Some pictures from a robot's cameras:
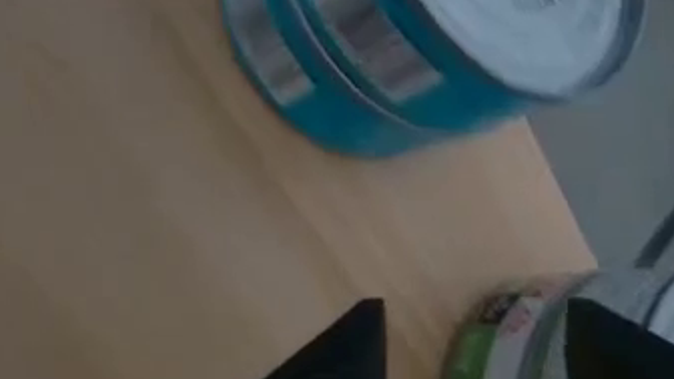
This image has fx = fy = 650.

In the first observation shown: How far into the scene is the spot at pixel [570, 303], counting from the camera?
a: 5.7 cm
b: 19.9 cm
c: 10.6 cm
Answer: c
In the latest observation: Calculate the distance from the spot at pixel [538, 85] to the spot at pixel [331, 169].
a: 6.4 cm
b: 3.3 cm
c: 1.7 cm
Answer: a
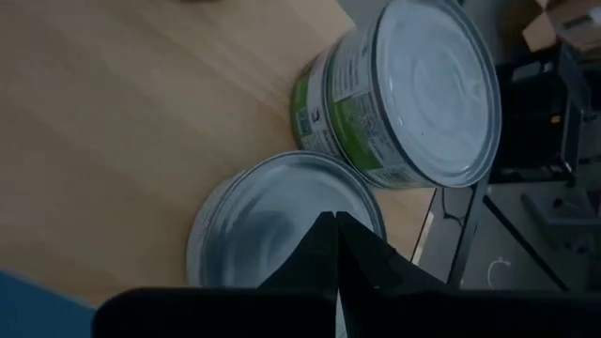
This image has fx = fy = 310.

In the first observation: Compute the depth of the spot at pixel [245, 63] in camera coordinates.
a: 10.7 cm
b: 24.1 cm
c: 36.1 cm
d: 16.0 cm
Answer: d
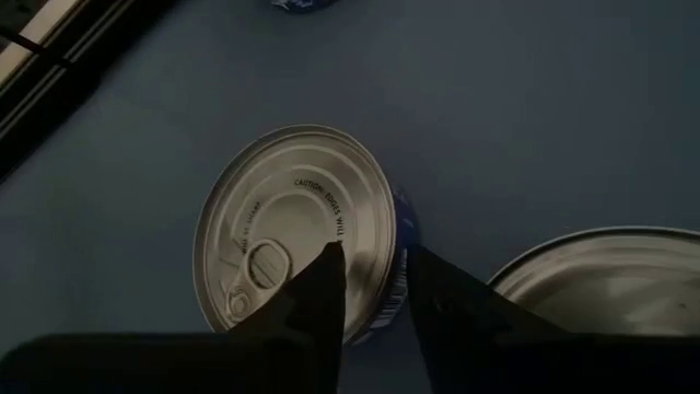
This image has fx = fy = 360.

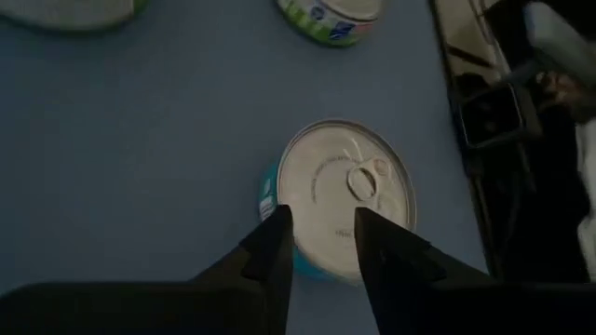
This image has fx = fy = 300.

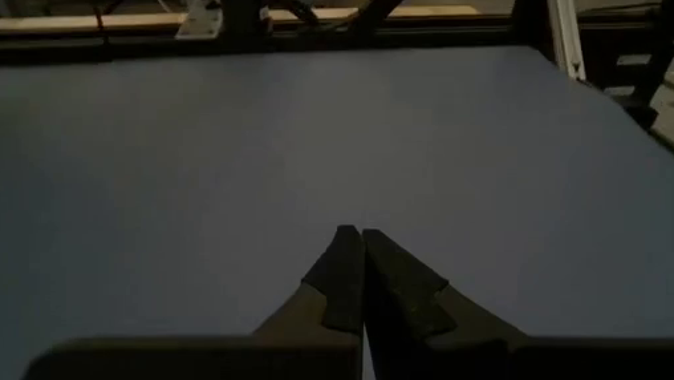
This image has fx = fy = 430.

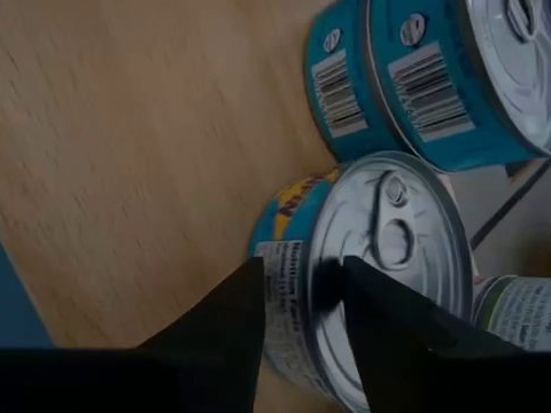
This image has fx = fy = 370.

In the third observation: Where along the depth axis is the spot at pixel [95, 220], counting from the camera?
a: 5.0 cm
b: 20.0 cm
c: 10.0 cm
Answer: b
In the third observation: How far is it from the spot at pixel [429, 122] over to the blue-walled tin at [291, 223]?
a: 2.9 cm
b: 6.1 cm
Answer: b
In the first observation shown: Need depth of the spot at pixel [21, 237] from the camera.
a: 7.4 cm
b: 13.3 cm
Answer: b
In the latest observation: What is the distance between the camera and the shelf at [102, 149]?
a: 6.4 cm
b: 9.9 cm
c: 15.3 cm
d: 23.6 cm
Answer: b
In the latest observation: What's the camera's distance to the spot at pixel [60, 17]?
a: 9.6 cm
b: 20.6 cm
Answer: a
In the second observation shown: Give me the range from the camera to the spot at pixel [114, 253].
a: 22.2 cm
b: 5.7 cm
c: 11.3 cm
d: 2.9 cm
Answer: c
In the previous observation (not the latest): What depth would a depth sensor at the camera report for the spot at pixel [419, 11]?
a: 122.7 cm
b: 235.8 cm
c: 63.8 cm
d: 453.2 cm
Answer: c
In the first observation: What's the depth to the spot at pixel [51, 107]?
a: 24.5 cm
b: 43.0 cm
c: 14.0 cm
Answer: c
